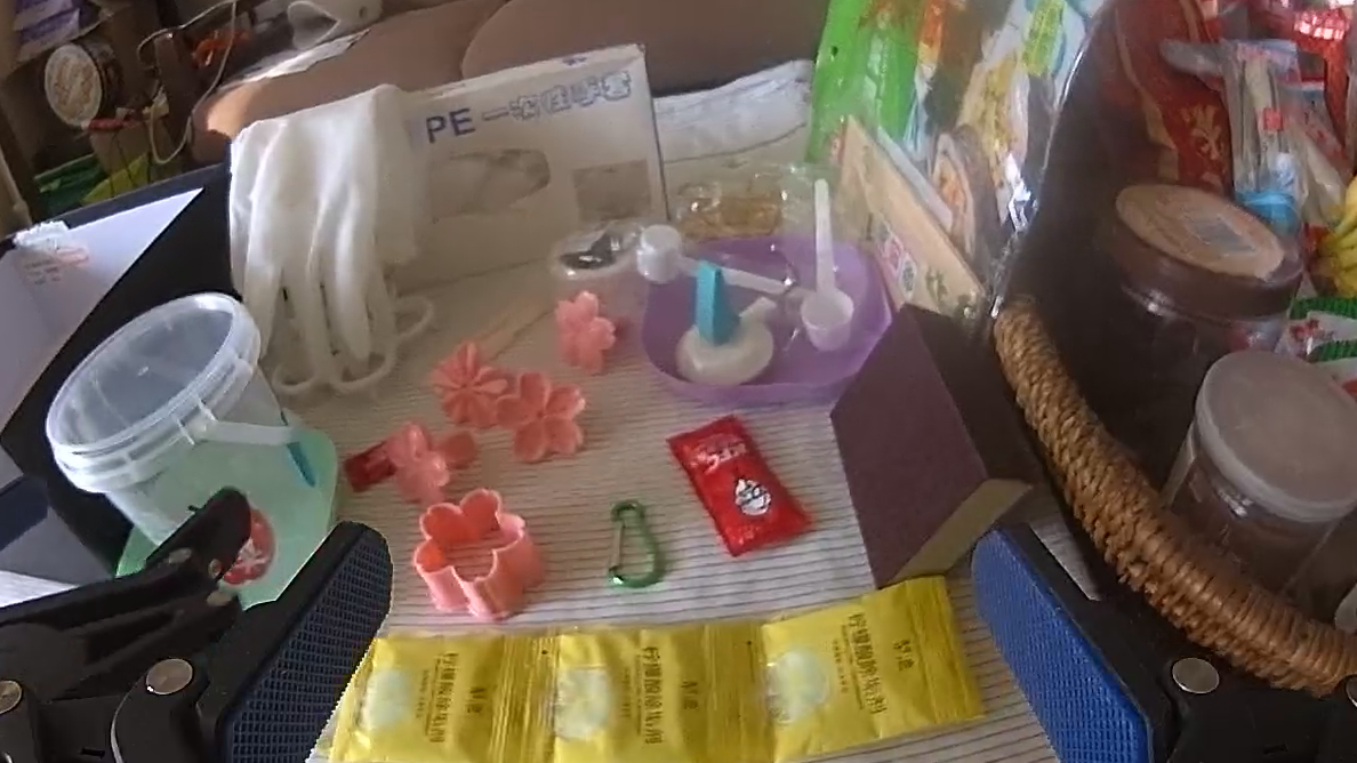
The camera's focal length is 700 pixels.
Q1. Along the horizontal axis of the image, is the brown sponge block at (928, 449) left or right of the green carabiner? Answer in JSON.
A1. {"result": "right"}

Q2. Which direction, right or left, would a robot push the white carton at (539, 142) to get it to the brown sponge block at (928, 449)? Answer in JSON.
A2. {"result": "right"}

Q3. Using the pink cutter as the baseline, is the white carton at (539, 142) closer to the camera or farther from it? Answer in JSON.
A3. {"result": "farther"}

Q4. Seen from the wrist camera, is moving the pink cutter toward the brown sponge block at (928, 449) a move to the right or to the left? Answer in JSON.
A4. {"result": "right"}

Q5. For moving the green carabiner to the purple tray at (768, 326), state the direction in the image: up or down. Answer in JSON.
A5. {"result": "up"}

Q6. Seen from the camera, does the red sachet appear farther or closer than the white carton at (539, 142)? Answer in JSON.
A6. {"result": "closer"}

